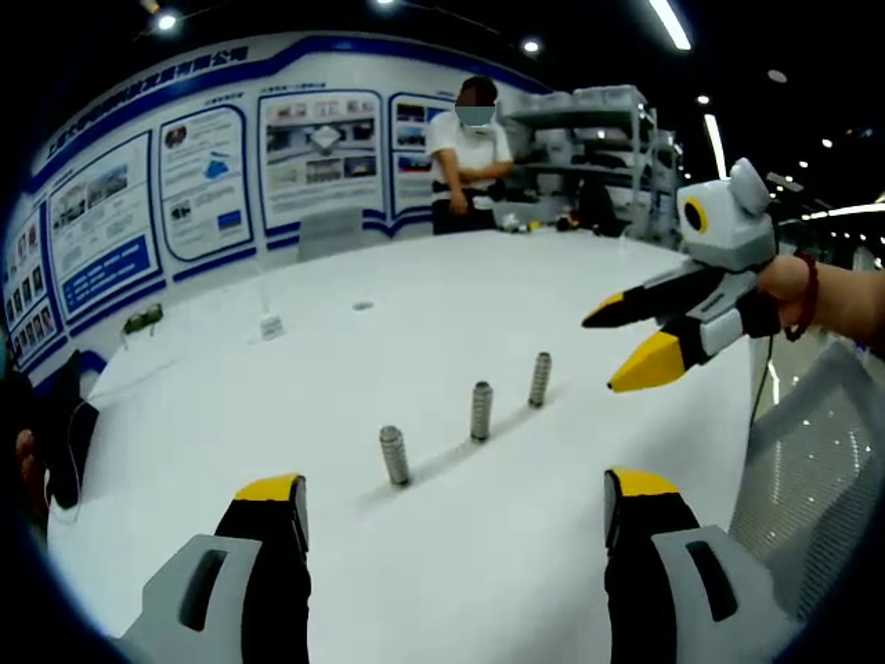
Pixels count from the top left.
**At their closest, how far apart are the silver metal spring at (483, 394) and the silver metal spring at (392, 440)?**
2.5 inches

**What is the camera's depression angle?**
27°

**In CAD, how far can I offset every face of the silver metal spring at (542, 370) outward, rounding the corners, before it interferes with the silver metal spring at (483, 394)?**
2.5 inches

